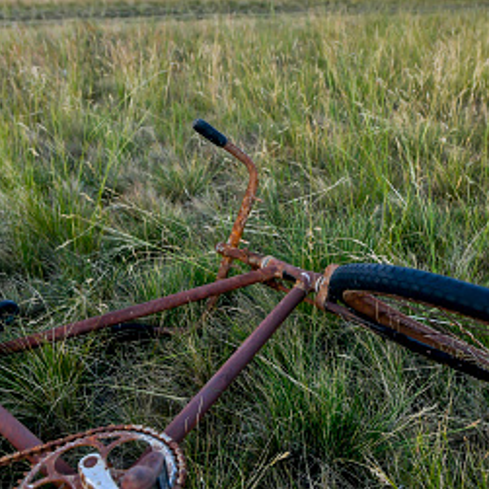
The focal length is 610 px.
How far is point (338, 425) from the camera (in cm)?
127.0
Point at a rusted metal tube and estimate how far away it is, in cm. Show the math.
Pixel: (234, 365)
Endpoints: (170, 437), (306, 281)
Span in pixels = √((306 − 170)² + (437 − 281)²) = 207 px
Actual span ≈ 38.0 cm
Depth = focal length × actual span / span in pixels = 610 × 38.0 / 207 = 112.0 cm
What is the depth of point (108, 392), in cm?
149.6
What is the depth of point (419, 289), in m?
1.088
